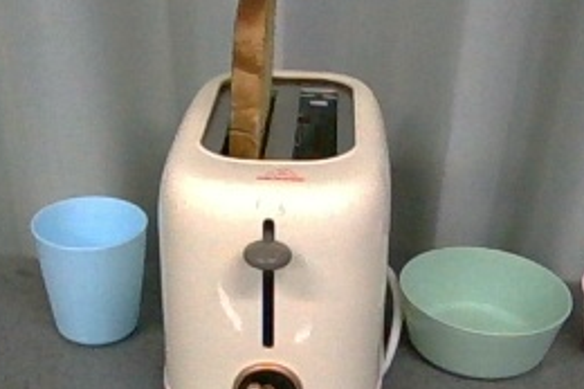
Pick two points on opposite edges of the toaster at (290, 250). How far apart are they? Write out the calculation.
Real span ≈ 12.4 cm
Edge pixels: (160, 256), (386, 247)
Span in the image = √((386 − 160)² + (256 − 247)²) = 226 px
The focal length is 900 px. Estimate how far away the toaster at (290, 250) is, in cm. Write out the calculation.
Depth = focal length × real span ÷ span in the image = 900 × 12.4 ÷ 226 = 49.4 cm
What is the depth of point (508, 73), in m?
0.642
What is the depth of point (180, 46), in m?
0.669
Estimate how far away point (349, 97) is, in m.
0.591
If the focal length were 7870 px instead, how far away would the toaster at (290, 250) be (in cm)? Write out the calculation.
Depth = focal length × real span ÷ span in the image = 7870 × 12.4 ÷ 226 = 431.8 cm
